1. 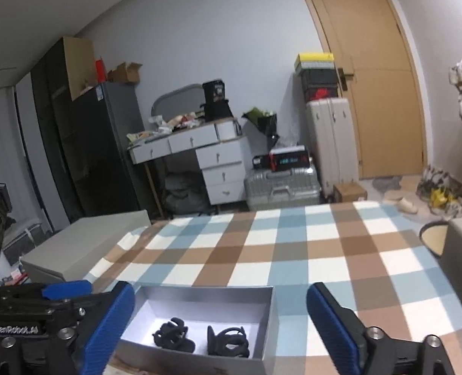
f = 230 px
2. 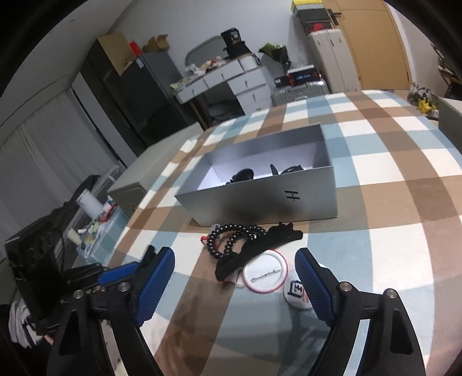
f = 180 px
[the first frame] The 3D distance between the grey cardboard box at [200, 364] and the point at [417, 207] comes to 1.610 m.
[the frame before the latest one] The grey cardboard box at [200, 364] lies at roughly 0.163 m from the camera.
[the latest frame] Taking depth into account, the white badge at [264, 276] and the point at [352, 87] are 1.629 m apart.
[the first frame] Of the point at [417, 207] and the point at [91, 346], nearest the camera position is the point at [91, 346].
